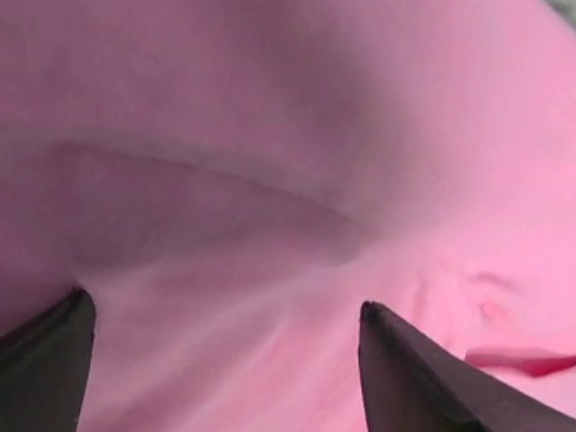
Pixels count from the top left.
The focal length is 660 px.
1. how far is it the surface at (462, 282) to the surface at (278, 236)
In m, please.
Roughly 0.096 m.
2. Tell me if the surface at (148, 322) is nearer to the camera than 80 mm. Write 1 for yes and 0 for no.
0
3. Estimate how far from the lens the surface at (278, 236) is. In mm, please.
159 mm.
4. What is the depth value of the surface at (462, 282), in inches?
It's 9.0 in away.
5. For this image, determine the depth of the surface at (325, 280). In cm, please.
I'd say 18.6 cm.
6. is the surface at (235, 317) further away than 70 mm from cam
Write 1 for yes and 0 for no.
1
